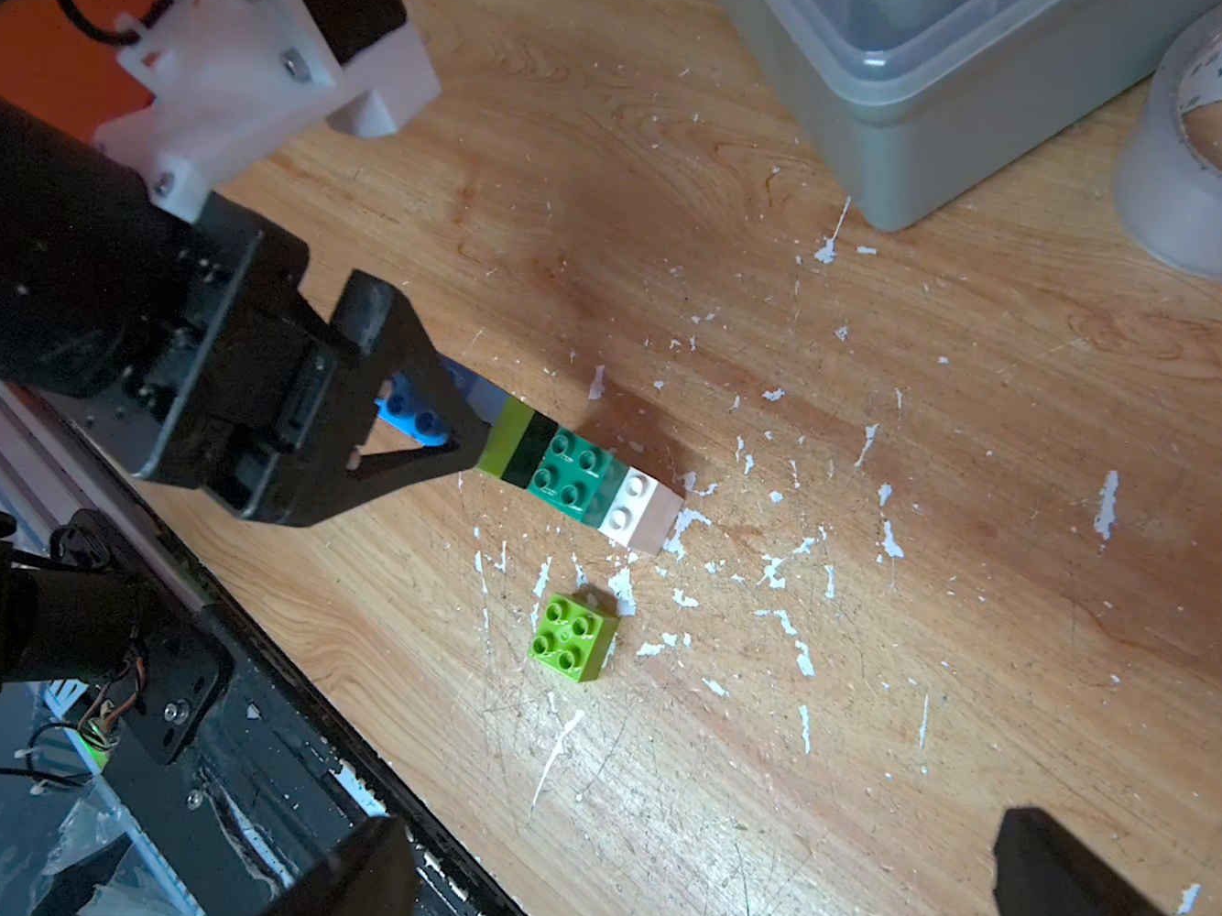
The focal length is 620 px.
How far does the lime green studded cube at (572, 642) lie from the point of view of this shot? The depth is 0.303 m.
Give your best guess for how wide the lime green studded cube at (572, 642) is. Something like 0.036 m.
